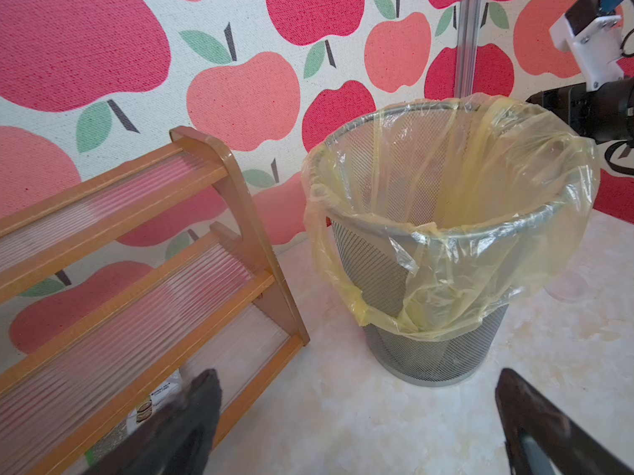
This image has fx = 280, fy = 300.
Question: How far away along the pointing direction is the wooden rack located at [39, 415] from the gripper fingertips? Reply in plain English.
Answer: The gripper's remaining advance to be level with the wooden rack is 3.4in.

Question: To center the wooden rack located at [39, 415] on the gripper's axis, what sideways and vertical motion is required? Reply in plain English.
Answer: The alignment correction needed for the wooden rack located at [39, 415] in gripper coordinates is 11.1in to the left and 6.5in down.

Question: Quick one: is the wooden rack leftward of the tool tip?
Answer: yes

